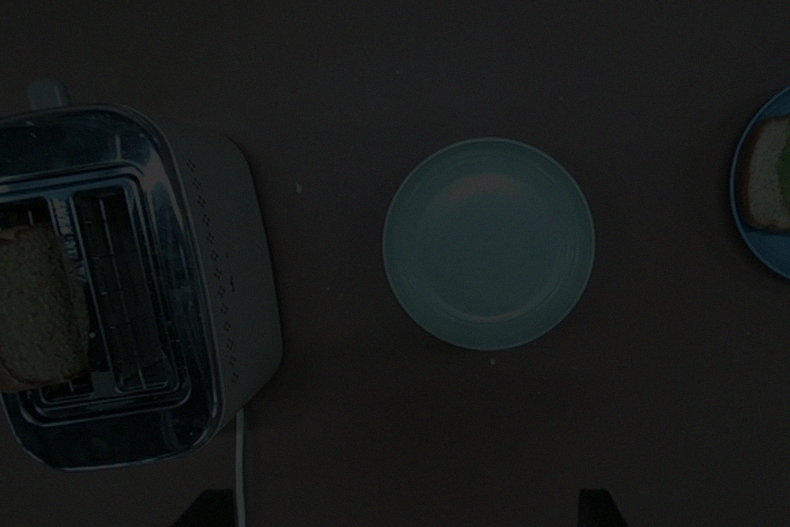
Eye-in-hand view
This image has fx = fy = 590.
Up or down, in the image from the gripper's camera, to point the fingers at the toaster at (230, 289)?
up
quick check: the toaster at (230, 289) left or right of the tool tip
left
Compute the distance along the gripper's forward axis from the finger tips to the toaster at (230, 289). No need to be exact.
about 28 centimetres
